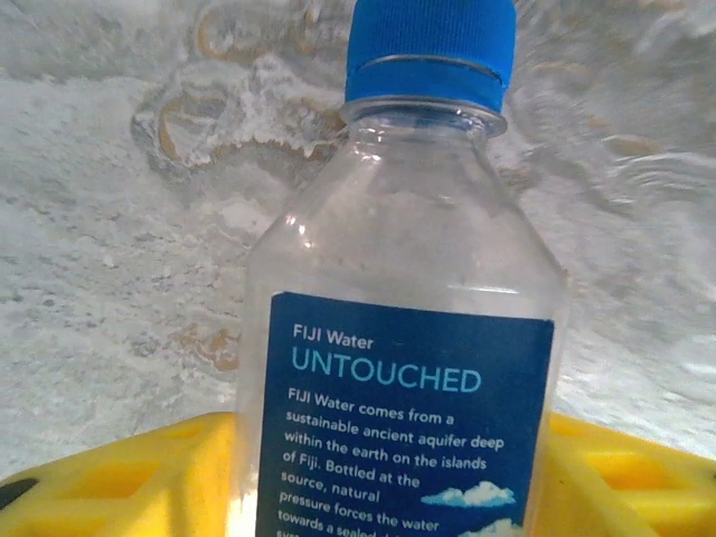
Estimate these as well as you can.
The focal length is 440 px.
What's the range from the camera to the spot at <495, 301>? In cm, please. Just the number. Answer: 6.2
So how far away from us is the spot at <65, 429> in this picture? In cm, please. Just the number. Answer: 12.9
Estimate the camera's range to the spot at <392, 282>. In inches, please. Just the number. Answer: 2.4
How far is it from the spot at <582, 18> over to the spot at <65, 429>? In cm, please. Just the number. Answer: 18.5
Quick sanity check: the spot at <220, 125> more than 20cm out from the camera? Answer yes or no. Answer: no
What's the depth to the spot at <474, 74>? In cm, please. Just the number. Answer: 7.3
